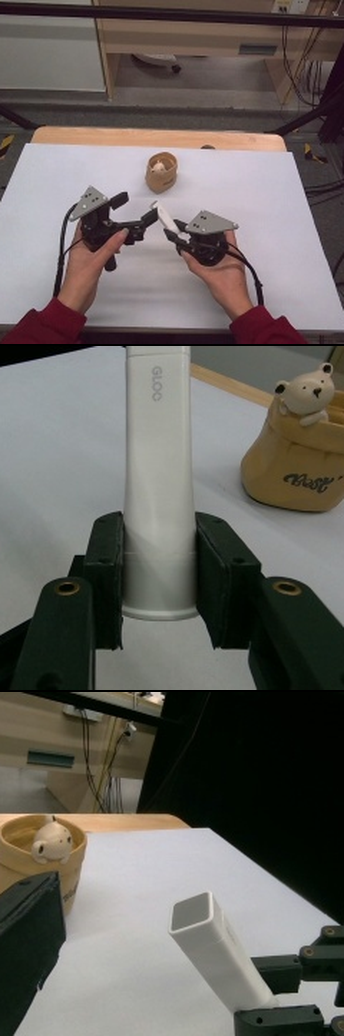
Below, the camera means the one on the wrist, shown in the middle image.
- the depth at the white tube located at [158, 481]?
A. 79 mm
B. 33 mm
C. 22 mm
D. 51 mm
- A
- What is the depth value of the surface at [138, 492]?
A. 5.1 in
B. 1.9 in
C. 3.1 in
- C
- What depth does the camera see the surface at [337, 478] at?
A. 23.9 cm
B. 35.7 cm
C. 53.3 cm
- A
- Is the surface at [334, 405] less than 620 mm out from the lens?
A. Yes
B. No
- A
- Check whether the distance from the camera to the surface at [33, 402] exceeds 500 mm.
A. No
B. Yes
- A
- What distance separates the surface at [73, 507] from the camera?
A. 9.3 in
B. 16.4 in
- A
